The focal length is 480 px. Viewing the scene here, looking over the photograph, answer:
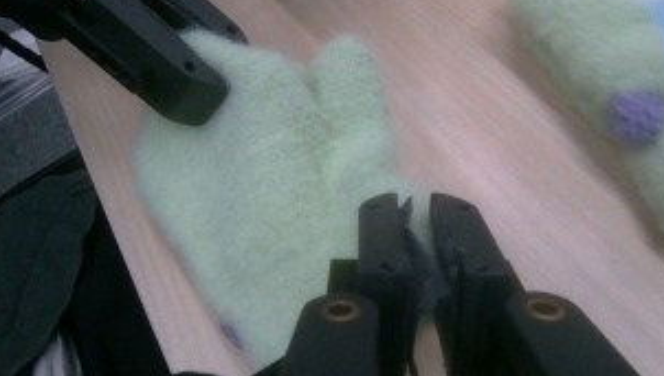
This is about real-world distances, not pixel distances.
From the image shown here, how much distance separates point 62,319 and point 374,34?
222 mm

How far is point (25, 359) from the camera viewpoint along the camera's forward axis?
255mm

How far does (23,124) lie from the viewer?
4.354 ft

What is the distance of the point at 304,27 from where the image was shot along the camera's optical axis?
0.663 ft

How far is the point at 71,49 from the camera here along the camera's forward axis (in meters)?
0.235

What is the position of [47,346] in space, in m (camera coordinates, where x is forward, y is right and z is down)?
(0.259, -0.148, 0.083)

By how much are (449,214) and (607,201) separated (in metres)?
0.074

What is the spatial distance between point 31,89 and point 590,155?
5.098 ft

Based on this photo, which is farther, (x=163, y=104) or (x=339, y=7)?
(x=339, y=7)

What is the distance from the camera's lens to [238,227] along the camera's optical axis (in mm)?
111

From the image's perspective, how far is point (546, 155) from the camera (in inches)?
5.74

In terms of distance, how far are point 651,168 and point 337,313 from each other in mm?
105

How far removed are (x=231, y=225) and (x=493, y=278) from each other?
0.064 meters

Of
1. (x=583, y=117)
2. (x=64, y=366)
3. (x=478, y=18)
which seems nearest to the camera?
(x=583, y=117)

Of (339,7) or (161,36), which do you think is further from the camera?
(339,7)

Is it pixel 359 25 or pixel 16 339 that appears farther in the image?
pixel 16 339

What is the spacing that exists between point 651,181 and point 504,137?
0.045 meters

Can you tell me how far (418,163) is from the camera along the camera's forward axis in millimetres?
156

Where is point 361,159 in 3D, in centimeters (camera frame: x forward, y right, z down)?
(11.2, 0.7, -0.7)

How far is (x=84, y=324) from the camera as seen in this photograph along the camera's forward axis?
0.839 feet

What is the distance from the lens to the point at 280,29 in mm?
205

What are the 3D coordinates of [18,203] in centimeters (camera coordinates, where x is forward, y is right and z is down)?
(32.3, -20.1, 1.0)

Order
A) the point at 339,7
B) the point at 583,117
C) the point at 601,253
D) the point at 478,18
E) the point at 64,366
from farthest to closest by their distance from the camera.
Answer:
the point at 64,366 > the point at 339,7 > the point at 478,18 > the point at 583,117 > the point at 601,253
